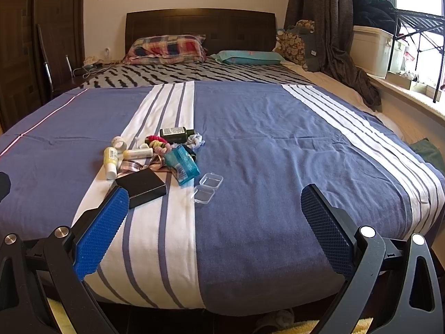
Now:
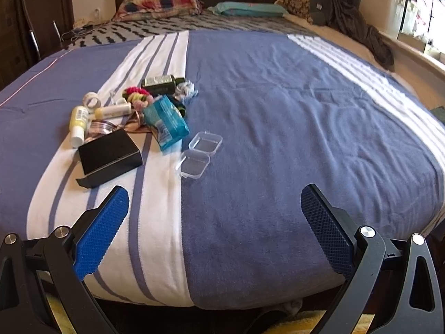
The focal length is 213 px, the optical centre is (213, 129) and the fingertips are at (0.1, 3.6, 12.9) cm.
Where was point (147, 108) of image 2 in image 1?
[167, 154]
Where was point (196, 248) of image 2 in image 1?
[205, 247]
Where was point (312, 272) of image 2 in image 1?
[287, 270]
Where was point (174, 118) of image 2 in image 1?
[189, 163]
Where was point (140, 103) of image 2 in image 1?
[160, 149]
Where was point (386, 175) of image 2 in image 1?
[349, 202]
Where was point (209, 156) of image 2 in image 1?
[214, 189]
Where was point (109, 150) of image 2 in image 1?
[141, 183]
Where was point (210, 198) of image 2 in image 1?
[214, 216]
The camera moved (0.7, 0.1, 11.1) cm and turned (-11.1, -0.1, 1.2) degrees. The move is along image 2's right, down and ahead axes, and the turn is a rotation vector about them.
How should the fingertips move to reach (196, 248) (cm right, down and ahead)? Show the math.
Match in image 1: (205, 247)
Lens distortion: too large to triangulate
Estimated depth ≈ 17.0 cm
Right of the camera ≈ -1.5 cm
Down from the camera ≈ 10.7 cm
From the fingertips = (right, down, depth) - fingertips = (-1.5, 10.7, 17.0) - (0.1, 3.6, 12.9) = (-1.6, 7.1, 4.1) cm
Between the fingers? no
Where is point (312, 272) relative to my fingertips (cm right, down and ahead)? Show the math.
Match in image 1: (287, 270)
Lens distortion: large, but it has little effect on this depth
Without the rotation = (287, 270) rotated by (11.1, 0.1, -1.2) degrees = (282, 216)
Parallax in y = 216 - 272 = -56 px
Pixels from centre = 216 - 129 = 87 px
Depth = (focal length × move down - pixels from centre × move ahead) / parallax = (213 × 0.1 - 87 × 11.1) / (-56) = (21.3 - 965.7) / (-56) = -944.4 / (-56) = 16.9 cm
Right of the camera ≈ 10.5 cm
Down from the camera ≈ 15.1 cm
From the fingertips = (right, down, depth) - fingertips = (10.5, 15.1, 16.9) - (0.1, 3.6, 12.9) = (10.4, 11.5, 4.0) cm
Between the fingers? no
